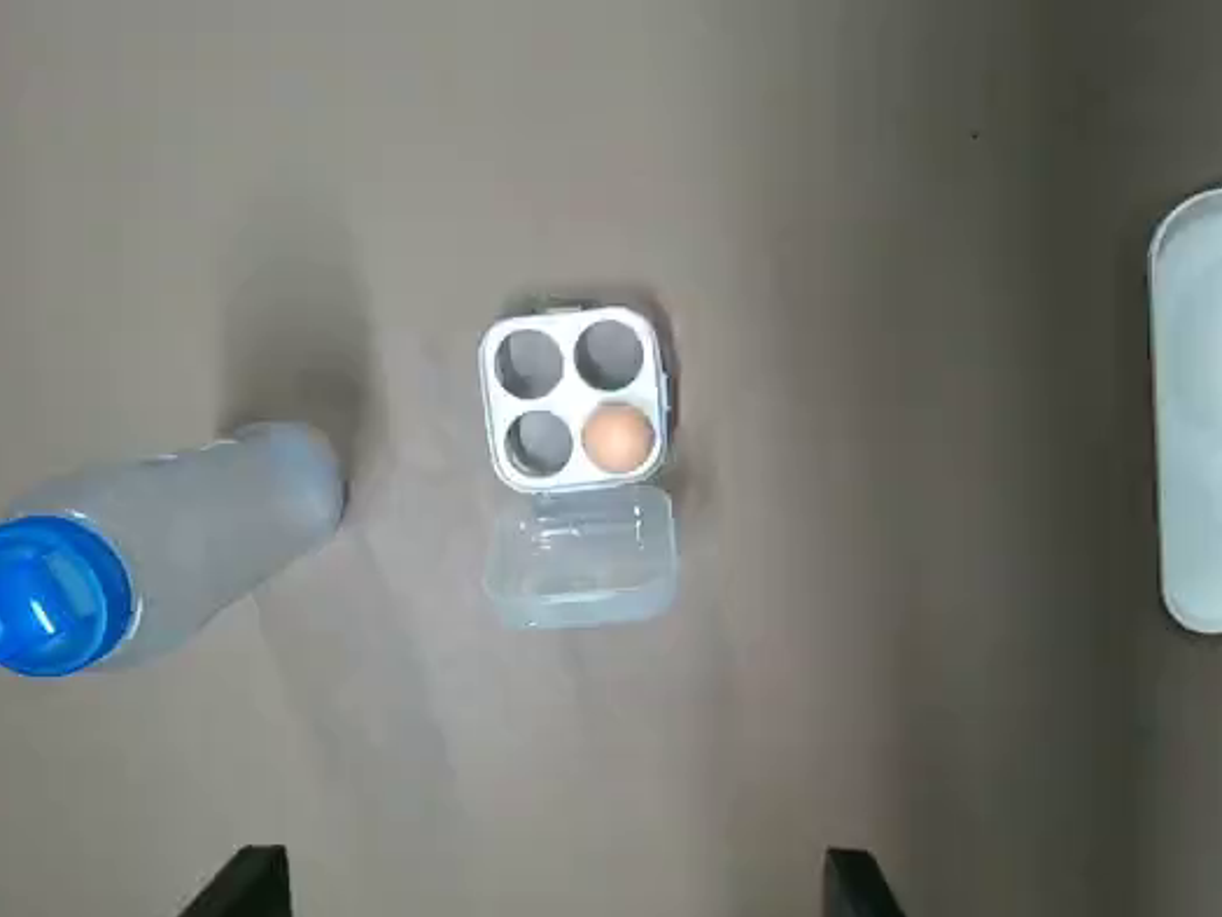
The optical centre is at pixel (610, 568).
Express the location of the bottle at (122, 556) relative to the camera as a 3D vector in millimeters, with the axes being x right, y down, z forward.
-196, -5, 361
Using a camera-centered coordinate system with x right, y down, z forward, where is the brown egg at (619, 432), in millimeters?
5, -76, 508
